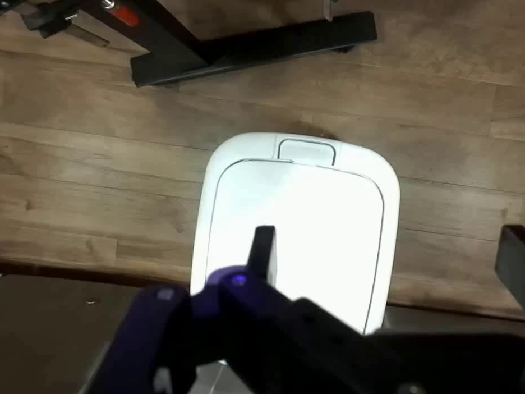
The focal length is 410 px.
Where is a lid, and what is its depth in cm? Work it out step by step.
Pixel: (311, 213)
Endpoints: (198, 210), (395, 245)
Span in the image = sqrt((395 - 198)^2 + (245 - 210)^2) = 200 px
Real span ≈ 31.3 cm
Depth = focal length * real span / span in the image = 410 * 31.3 / 200 = 64.2 cm
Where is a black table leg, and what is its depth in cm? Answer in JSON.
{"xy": [255, 47], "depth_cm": 111.2}
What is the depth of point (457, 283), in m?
1.208
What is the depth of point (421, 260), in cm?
120.1
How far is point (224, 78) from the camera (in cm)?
116.2
